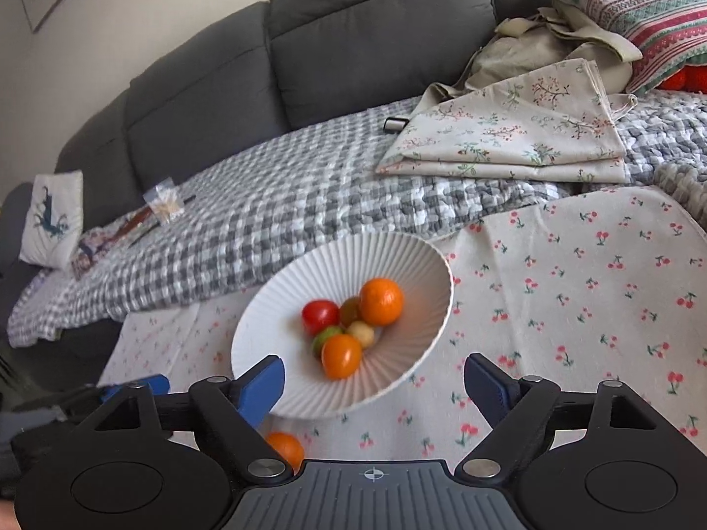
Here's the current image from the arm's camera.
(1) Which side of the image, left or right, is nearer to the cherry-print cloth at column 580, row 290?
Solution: Right.
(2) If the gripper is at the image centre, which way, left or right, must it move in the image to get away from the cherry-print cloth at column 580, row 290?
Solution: Left.
